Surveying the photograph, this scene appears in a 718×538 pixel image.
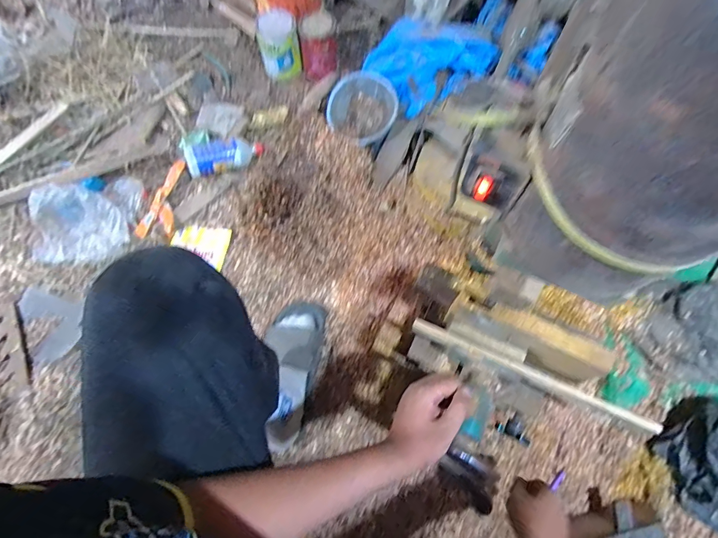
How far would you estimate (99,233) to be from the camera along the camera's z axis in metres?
0.923

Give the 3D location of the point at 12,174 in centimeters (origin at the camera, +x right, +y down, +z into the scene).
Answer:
(-86.2, -23.6, 98.0)

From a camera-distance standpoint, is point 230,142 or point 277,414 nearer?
point 277,414

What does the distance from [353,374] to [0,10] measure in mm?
1630

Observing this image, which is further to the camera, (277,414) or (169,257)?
(277,414)

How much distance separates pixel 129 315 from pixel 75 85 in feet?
3.312

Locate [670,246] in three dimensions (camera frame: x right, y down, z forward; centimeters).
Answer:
(15.1, -1.1, 19.1)

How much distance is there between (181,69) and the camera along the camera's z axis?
110.6cm

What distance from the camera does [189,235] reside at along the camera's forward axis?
36.65 inches

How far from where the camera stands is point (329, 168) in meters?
0.979

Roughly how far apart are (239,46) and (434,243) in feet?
2.972

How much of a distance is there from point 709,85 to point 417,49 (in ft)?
3.149

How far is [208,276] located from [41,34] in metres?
1.274

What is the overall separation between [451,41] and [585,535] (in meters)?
1.043

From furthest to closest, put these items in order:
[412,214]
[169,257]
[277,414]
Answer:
[412,214] > [277,414] > [169,257]

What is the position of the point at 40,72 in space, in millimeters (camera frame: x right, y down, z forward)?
(-870, -538, 1075)

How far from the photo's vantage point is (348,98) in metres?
1.004

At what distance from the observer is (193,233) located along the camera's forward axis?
93.4 centimetres

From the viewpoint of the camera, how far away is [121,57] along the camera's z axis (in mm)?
1097

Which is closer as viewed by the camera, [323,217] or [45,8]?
[323,217]

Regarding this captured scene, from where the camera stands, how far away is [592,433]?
2.379 ft

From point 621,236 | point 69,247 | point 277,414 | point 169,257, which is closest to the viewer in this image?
point 621,236

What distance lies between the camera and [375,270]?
2.531 feet
